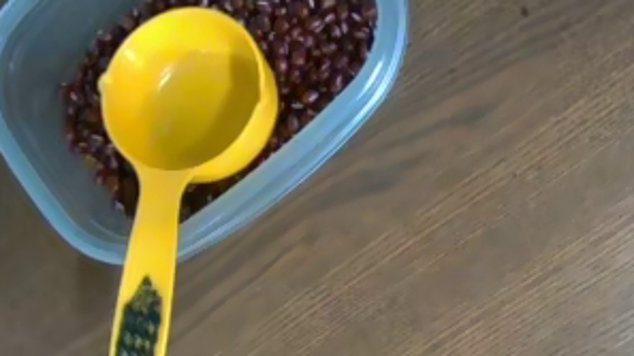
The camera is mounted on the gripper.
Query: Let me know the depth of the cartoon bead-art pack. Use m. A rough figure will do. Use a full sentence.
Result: I don't see any cartoon bead-art pack in this image.
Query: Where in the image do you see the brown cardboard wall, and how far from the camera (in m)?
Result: I can't spot any brown cardboard wall.
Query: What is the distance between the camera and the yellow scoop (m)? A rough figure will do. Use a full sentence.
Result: From the viewpoint of this photo, the yellow scoop is 0.29 metres away.
